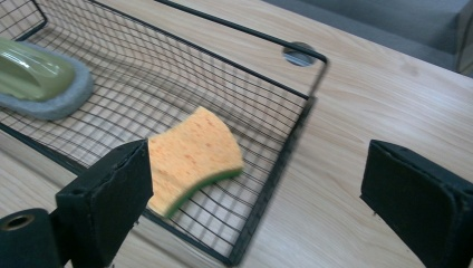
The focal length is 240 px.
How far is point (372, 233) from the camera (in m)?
0.224
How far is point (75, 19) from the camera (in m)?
0.347
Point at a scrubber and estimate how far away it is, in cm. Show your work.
Location: (46, 83)
Edges: (32, 115), (49, 52)
Size in the image = √((49 − 32)² + (115 − 52)²) = 65 px
Actual size ≈ 7.0 cm
Distance from the camera = focal length × actual size / size in the image = 240 × 7.0 / 65 = 25.8 cm
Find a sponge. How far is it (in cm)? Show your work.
Location: (195, 159)
Edges: (166, 132), (201, 187)
Size in the image = √((201 − 166)² + (187 − 132)²) = 65 px
Actual size ≈ 6.4 cm
Distance from the camera = focal length × actual size / size in the image = 240 × 6.4 / 65 = 23.6 cm
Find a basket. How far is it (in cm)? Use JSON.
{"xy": [160, 75], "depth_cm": 30.3}
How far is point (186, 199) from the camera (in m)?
0.225
